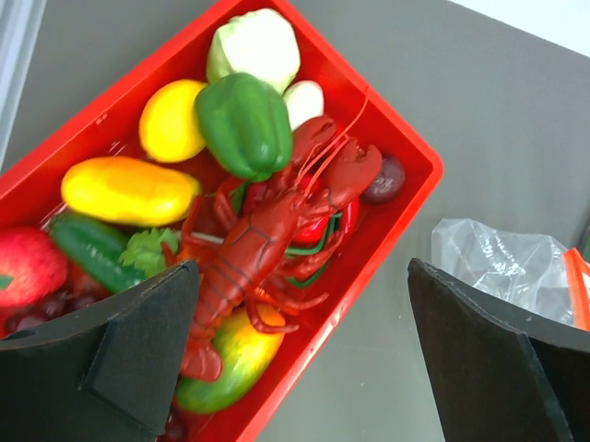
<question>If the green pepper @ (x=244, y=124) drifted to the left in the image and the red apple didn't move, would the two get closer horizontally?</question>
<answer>yes</answer>
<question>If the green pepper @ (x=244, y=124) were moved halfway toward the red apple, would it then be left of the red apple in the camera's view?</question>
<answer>no</answer>
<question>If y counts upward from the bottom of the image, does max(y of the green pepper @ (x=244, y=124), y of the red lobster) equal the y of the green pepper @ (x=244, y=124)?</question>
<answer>yes</answer>
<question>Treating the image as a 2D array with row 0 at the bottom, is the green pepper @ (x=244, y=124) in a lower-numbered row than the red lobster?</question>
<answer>no</answer>
